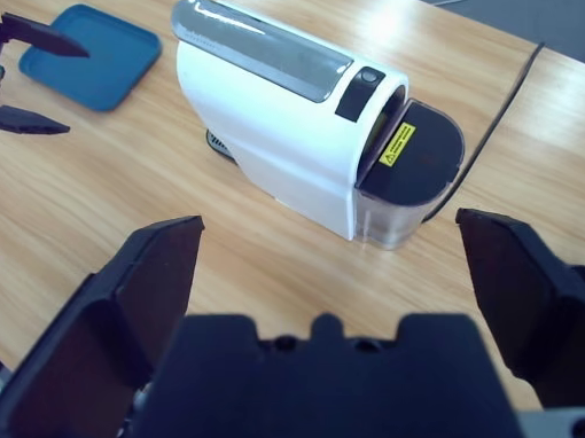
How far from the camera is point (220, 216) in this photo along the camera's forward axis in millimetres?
493

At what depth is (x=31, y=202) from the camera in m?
0.55

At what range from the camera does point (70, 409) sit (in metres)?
0.07

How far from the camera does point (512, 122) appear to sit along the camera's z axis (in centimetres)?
46.4

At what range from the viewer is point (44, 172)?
0.57m

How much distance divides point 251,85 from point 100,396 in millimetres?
263

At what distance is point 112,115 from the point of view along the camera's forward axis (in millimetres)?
587

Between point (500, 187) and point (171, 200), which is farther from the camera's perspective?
point (171, 200)

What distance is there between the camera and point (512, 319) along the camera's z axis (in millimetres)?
82

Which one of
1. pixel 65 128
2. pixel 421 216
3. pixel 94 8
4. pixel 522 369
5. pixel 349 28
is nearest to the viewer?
pixel 522 369

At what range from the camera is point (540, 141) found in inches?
17.61

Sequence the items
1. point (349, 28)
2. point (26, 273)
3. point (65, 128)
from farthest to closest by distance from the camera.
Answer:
point (349, 28) > point (26, 273) > point (65, 128)

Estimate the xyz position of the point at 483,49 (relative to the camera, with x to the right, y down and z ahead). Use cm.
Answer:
(29.7, -26.4, 51.4)

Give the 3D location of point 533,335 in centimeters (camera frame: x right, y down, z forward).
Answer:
(5.6, 2.7, 7.3)

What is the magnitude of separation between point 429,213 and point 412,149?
0.573 feet

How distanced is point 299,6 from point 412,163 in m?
0.46

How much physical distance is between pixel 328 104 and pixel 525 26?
1689 mm

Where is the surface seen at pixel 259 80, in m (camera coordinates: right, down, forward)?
(-0.026, -0.113, 0.287)

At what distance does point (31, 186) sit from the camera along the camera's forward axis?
56.4cm

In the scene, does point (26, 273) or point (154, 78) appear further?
point (154, 78)

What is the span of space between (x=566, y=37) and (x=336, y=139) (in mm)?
1732

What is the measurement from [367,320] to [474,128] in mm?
311

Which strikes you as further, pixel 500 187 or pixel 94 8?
pixel 94 8
